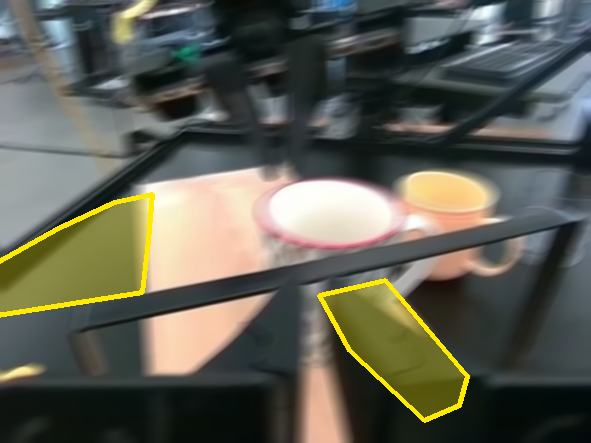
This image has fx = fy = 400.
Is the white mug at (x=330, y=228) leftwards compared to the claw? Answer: no
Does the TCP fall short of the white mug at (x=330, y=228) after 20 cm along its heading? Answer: no
